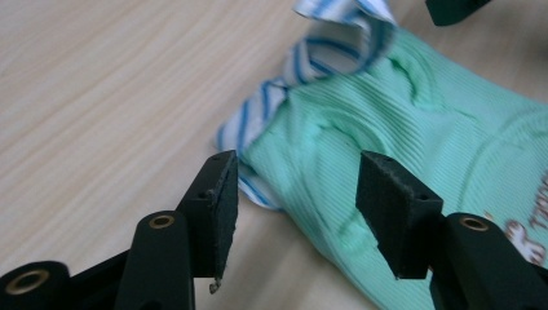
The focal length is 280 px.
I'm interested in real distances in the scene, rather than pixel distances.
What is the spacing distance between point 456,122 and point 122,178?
0.209 meters

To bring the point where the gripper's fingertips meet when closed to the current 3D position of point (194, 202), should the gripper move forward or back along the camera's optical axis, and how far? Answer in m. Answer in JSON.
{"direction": "back", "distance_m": 0.043}

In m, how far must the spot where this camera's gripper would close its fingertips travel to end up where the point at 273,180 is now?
0.036

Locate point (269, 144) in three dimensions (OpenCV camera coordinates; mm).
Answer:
(-3, -6, 153)

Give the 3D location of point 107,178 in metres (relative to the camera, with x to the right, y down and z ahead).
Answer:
(-0.093, 0.013, 0.156)

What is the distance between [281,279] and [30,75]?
206 millimetres

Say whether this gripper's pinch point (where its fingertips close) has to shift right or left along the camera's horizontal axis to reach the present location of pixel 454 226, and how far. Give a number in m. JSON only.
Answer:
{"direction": "right", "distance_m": 0.033}

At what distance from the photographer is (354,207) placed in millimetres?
151

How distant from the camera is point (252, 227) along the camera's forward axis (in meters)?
0.149

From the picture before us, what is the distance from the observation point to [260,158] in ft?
0.494

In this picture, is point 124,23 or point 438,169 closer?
point 438,169

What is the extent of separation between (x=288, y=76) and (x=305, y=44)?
2.0 cm

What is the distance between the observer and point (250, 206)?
0.505 feet

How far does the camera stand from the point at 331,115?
0.531ft

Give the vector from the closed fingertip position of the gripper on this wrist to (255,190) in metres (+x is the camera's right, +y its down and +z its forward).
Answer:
(-0.020, 0.012, 0.038)

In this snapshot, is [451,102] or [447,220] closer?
[447,220]

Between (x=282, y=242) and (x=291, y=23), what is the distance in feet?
0.536

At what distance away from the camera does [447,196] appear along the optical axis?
160 millimetres

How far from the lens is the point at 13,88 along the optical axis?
0.179m

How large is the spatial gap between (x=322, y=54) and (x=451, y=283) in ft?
0.394

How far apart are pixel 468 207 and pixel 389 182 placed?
11.1 centimetres

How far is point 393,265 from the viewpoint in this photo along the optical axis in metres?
0.077

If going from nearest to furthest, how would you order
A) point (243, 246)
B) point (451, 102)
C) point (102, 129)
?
point (243, 246) → point (102, 129) → point (451, 102)

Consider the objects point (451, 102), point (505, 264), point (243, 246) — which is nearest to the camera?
point (505, 264)

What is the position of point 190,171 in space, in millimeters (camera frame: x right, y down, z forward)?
(-48, 9, 161)

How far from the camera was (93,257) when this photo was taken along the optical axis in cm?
13.9
